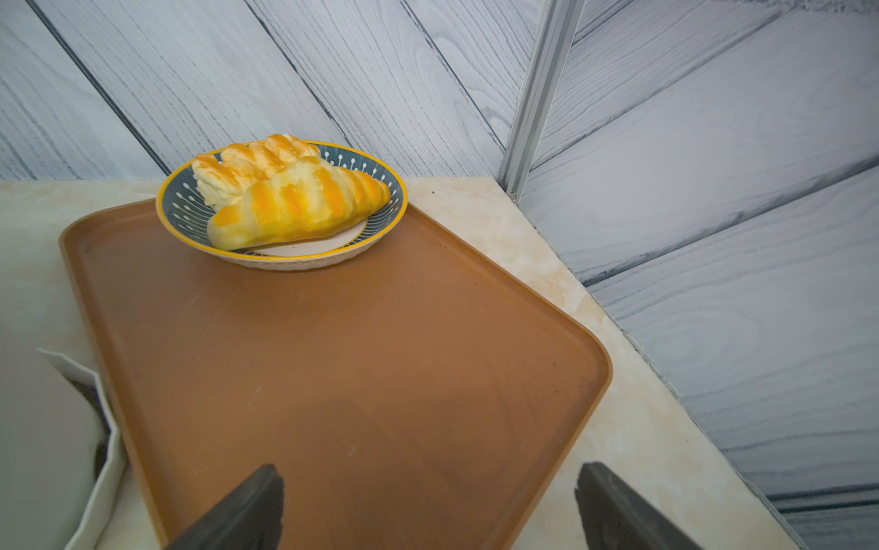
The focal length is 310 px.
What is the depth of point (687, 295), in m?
0.279
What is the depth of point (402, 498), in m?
0.159
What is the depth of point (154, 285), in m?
0.226
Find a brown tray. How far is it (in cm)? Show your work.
Location: (392, 373)
Opposite edges: (102, 372), (608, 383)
Size in pixels = sqrt((608 - 102)^2 + (383 - 372)^2) = 506 px
True size ≈ 32.0 cm
Distance from the camera = focal length * true size / size in pixels = 310 * 32.0 / 506 = 19.6 cm
